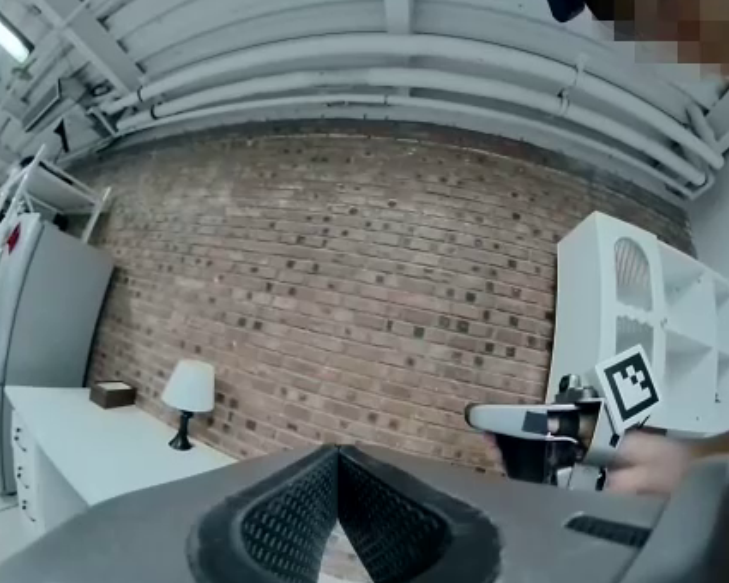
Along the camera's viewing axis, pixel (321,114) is 138.4 centimetres out.
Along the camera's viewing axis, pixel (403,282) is 103.8 centimetres out.
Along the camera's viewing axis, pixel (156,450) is 68.0 centimetres out.
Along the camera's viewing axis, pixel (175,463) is 65.5 centimetres out.
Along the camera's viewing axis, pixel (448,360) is 93.4 centimetres out.
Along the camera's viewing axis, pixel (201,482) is 6.0 centimetres out.
